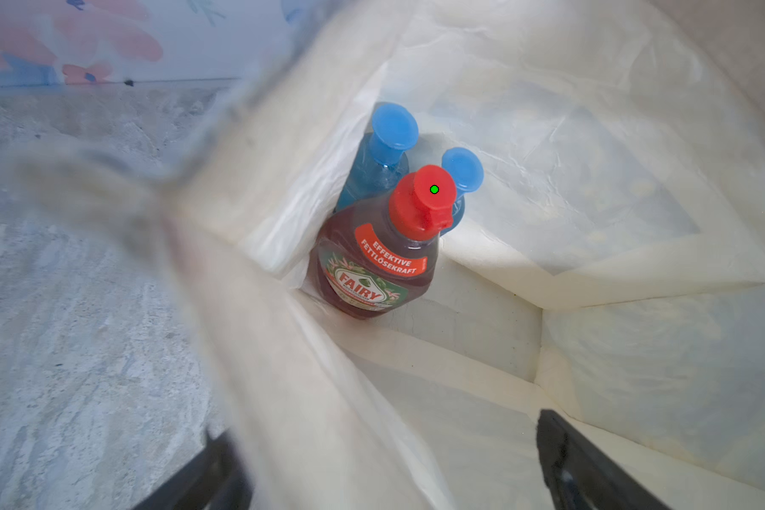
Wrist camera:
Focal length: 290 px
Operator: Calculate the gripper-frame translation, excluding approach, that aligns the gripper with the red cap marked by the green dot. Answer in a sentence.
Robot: Centering the claw on the red cap marked by the green dot means moving it 1.4 cm right and 5.7 cm up.
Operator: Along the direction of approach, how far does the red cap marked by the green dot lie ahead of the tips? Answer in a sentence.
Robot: Depth-wise, along the approach, the red cap marked by the green dot lies in front of the fingers by 6.4 cm.
